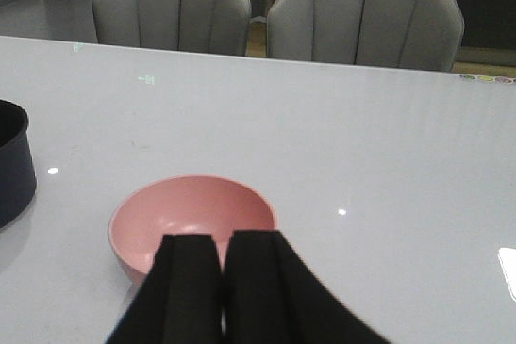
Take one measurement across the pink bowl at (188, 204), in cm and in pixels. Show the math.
Physical size ≈ 13.8 cm
Opposite edges: (109, 241), (267, 202)
Apparent size = sqrt((267 - 109)^2 + (241 - 202)^2) = 163 px
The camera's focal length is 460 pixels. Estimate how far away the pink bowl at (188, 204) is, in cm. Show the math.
Distance from the camera = focal length * physical size / apparent size = 460 * 13.8 / 163 = 38.9 cm
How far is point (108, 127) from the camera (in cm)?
65.0
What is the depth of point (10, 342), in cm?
34.4
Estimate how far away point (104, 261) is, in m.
0.418
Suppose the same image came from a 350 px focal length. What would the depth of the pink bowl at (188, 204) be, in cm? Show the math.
Distance from the camera = focal length * physical size / apparent size = 350 * 13.8 / 163 = 29.6 cm
